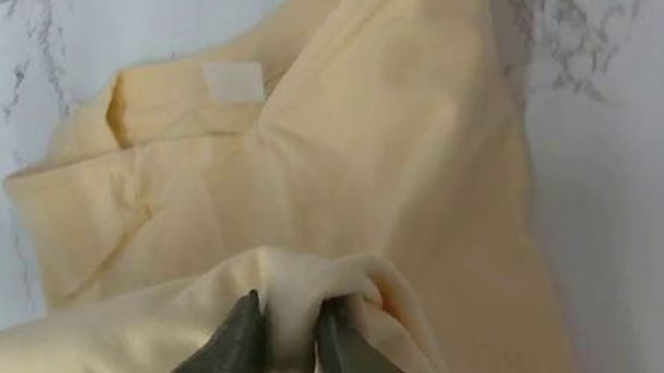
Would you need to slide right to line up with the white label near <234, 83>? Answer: no
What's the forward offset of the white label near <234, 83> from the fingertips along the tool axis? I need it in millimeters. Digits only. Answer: 136
